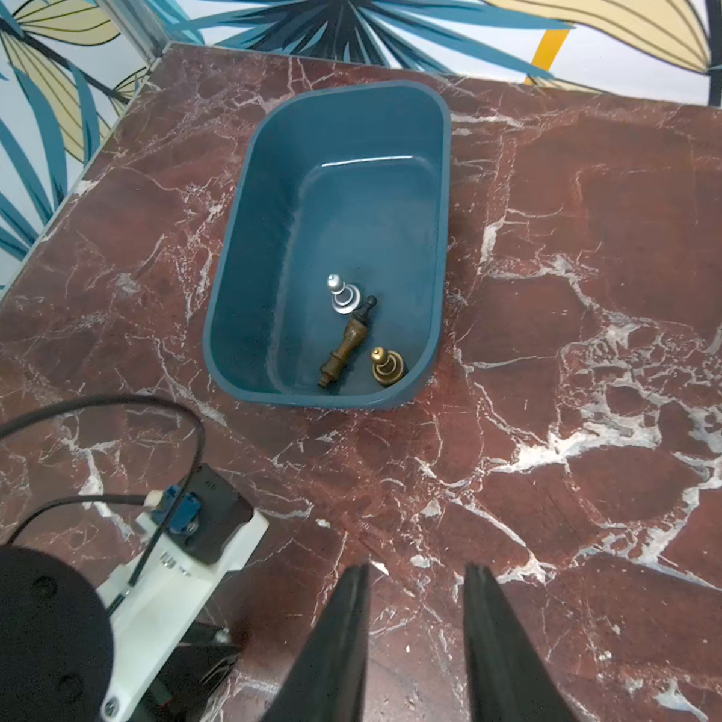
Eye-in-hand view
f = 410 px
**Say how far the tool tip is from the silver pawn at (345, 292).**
25.4 centimeters.

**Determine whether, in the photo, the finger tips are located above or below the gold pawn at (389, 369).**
Below.

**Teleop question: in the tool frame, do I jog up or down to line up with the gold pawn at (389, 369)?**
Down.

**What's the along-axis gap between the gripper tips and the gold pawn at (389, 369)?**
20.2 centimeters.

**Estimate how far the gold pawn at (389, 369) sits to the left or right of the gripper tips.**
Left: 1.9 centimeters.

